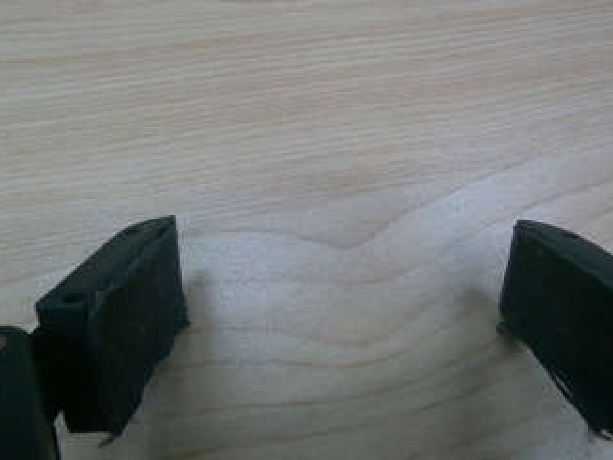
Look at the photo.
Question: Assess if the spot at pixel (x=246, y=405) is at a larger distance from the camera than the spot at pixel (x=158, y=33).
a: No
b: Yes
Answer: a

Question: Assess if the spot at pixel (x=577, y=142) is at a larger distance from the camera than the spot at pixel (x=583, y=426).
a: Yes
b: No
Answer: a

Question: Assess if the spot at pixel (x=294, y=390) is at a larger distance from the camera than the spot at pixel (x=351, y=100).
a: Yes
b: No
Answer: b

